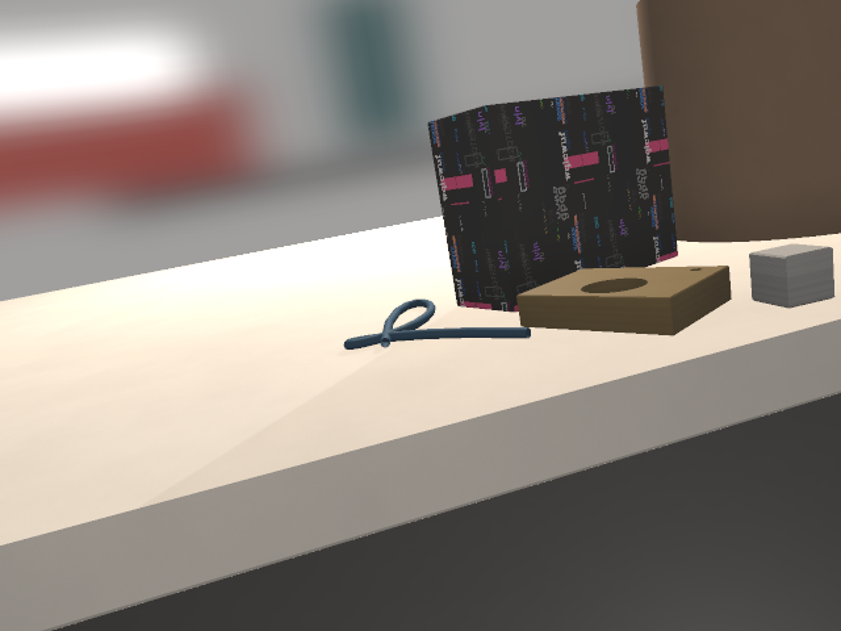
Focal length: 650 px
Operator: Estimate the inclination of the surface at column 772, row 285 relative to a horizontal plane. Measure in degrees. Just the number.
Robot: 90
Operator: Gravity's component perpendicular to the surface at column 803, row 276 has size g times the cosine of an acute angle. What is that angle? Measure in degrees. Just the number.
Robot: 90
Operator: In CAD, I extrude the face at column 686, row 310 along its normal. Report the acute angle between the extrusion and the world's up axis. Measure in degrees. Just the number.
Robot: 90
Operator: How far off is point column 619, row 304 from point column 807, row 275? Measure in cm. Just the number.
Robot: 7.8
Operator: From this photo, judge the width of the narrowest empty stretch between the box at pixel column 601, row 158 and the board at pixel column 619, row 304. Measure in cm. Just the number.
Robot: 1.6
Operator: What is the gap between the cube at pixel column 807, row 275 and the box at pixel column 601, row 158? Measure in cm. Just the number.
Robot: 10.4
